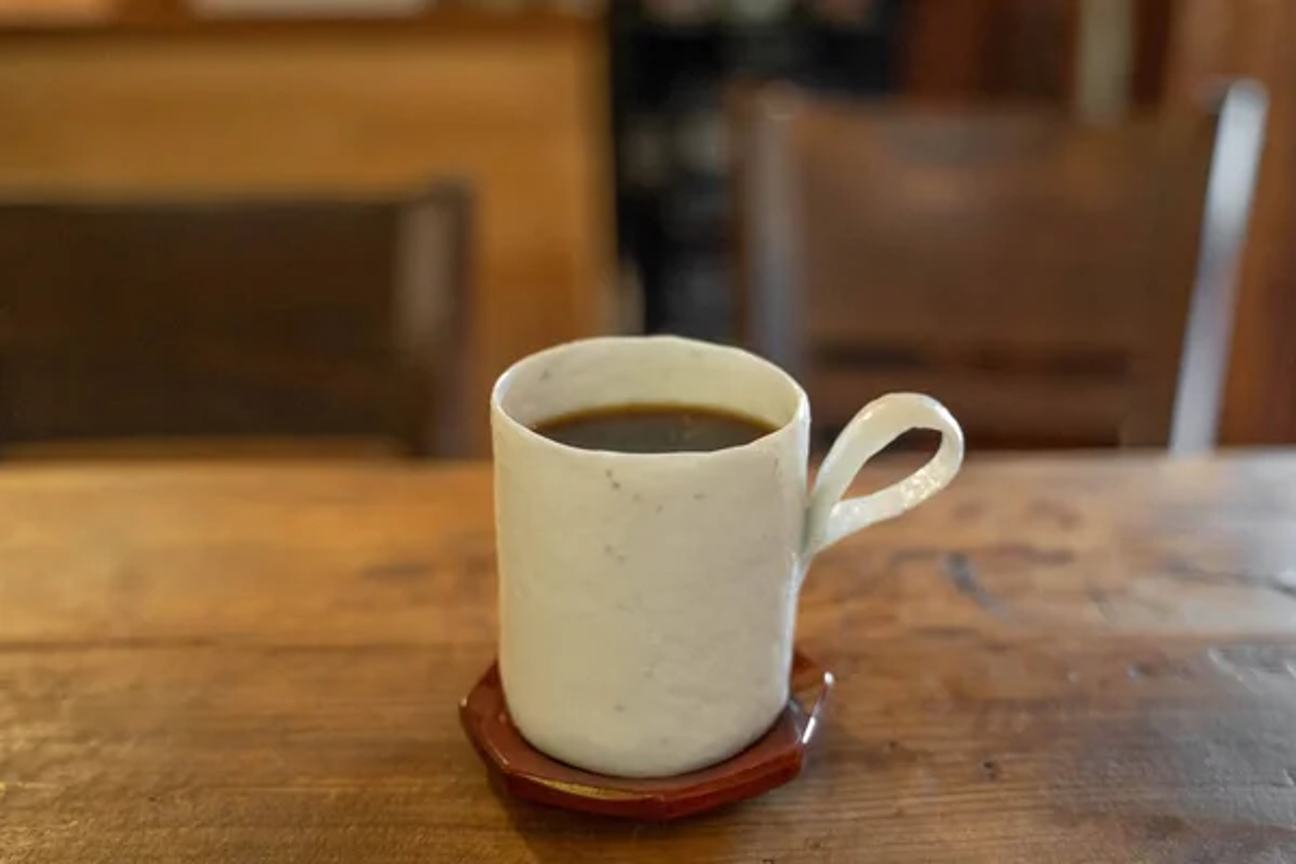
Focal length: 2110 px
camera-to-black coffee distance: 0.57 m
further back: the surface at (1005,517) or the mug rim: the surface at (1005,517)
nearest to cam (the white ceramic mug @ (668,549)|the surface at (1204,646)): the white ceramic mug @ (668,549)
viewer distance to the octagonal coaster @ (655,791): 0.54 m
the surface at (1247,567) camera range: 0.67 m
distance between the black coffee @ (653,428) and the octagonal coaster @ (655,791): 0.10 m
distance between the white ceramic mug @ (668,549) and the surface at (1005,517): 0.22 m
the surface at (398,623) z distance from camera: 0.64 m
